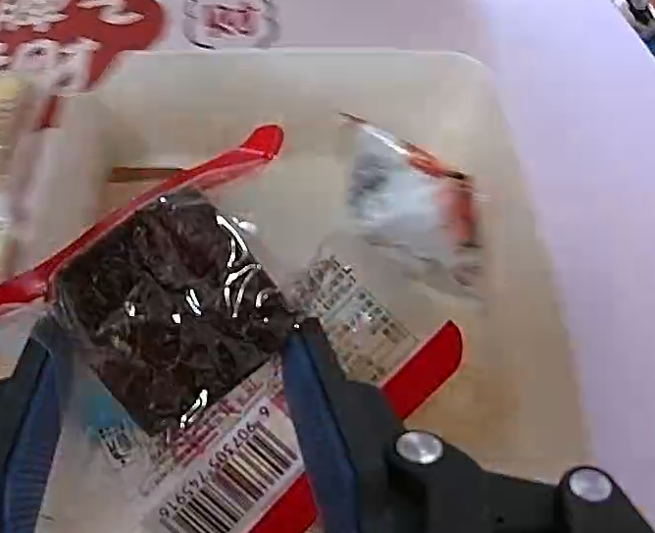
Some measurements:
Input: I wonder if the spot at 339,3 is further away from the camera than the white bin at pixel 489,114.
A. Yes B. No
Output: A
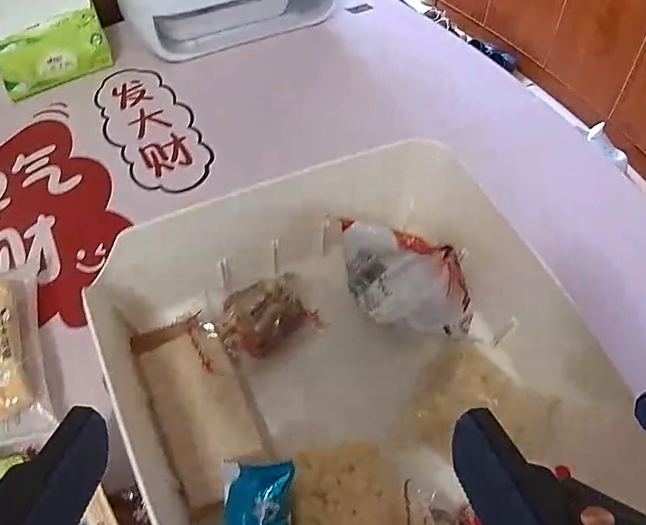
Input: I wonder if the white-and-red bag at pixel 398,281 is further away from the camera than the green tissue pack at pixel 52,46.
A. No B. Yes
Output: A
